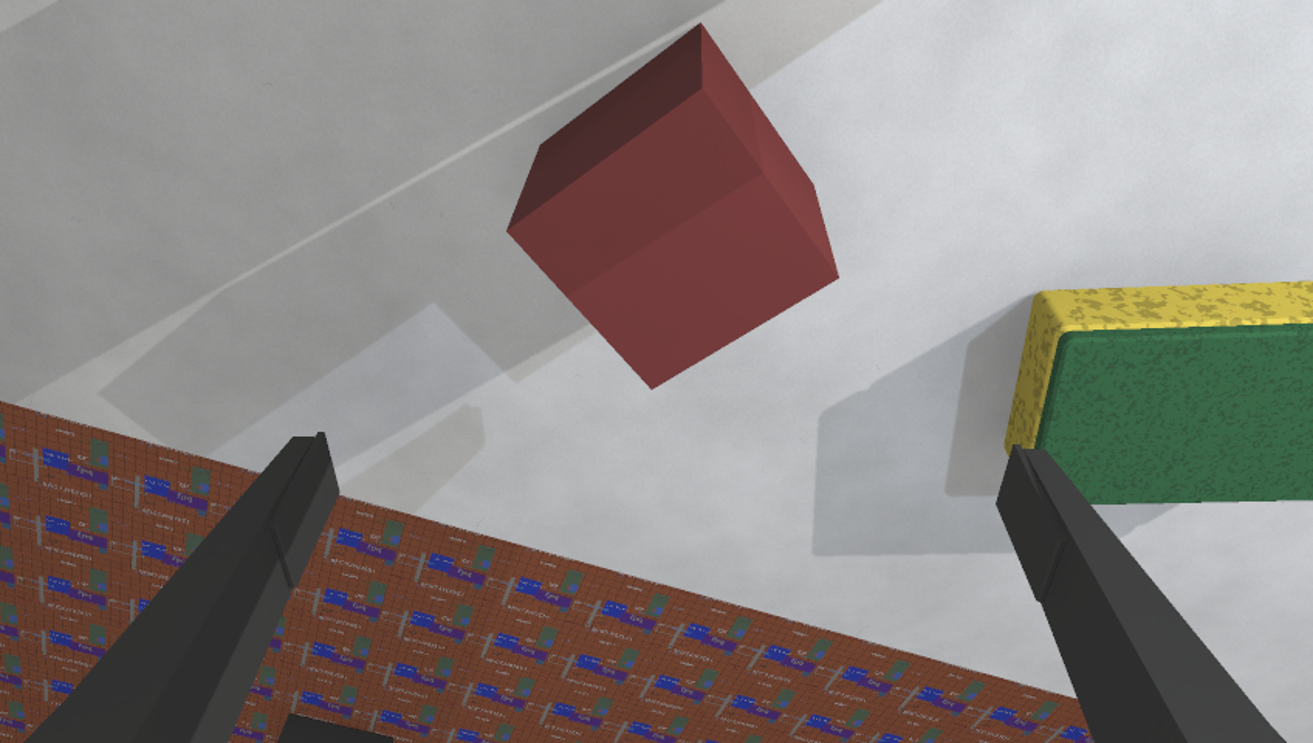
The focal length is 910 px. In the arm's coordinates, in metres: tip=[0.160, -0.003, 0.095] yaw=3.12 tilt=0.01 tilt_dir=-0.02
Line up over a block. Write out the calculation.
Block: at (674, 212)
Going straight down, the gripper lands at: (675, 232)
Error right in the picture ≈ 0.000 m
Error up in the picture ≈ 0.005 m
Picture right, in the arm's axes = (cos(yaw), sin(yaw)) = (cos(3.12), sin(3.12)) = (-1.000, 0.022)
Picture up, in the arm's axes = (-sin(yaw), cos(yaw)) = (-0.022, -1.000)
Move = error right · picture right + error up · picture up = 0.000 · (-1.000, 0.022) + 0.005 · (-0.022, -1.000) = (0.000, -0.005) m
Goal = tip + move = (0.160, -0.003) + (0.000, -0.005) = (0.160, -0.008) m
Distance to move = √(0.000² + (-0.005)²) = 0.005 m
Lined up before the move (within 0.02 m)? 0.005 < 0.02, so yes
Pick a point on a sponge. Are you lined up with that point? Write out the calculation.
Sponge: at (1171, 392)
Going straight down, the gripper lands at: (675, 232)
Error right in the picture ≈ 0.150 m
Error up in the picture ≈ -0.063 m
Picture right, in the arm's axes = (cos(yaw), sin(yaw)) = (cos(3.12), sin(3.12)) = (-1.000, 0.022)
Picture up, in the arm's axes = (-sin(yaw), cos(yaw)) = (-0.022, -1.000)
Move = error right · picture right + error up · picture up = 0.150 · (-1.000, 0.022) + (-0.063) · (-0.022, -1.000) = (-0.149, 0.066) m
Goal = tip + move = (0.160, -0.003) + (-0.149, 0.066) = (0.011, 0.063) m
Distance to move = √((-0.149)² + 0.066²) = 0.163 m
Lined up (within 0.02 m)? 0.163 ≥ 0.02, so no
